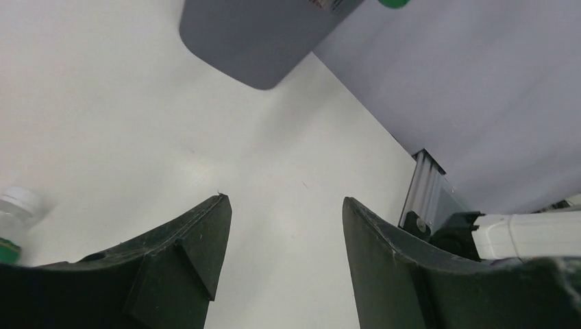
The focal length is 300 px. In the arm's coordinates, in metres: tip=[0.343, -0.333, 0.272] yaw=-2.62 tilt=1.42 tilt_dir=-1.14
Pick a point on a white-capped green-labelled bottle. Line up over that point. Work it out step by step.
White-capped green-labelled bottle: pixel (20, 203)
Spot straight below the gripper: (171, 273)
Offset right in the image ≈ -0.148 m
Offset up in the image ≈ 0.038 m
Image right, in the arm's axes = (cos(yaw), sin(yaw)) = (cos(-2.62), sin(-2.62)) = (-0.867, -0.498)
Image up, in the arm's axes = (-sin(yaw), cos(yaw)) = (0.498, -0.867)
Move = offset right × image right + offset up × image up = -0.148 × (-0.867, -0.498) + 0.038 × (0.498, -0.867) = (0.147, 0.041) m
Goal = tip + move = (0.343, -0.333) + (0.147, 0.041) = (0.490, -0.292) m
Distance to move = √(0.147² + 0.041²) = 0.153 m
Lined up before the move (within 0.02 m)? 0.153 ≥ 0.02, so no
